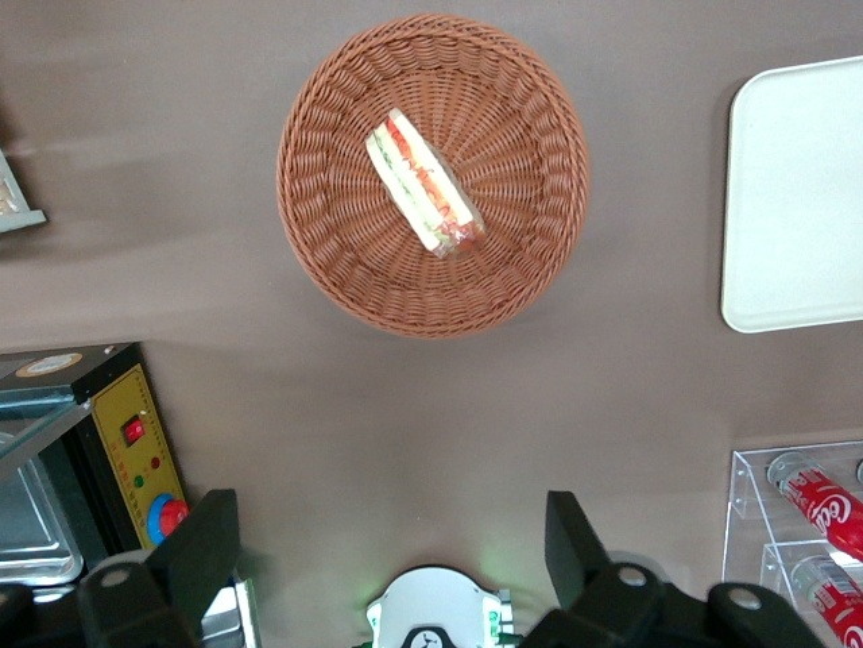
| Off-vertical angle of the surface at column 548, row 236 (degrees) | 27 |
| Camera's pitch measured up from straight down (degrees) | 20 |
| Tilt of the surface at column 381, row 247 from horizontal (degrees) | 2 |
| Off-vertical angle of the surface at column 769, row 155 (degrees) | 90 |
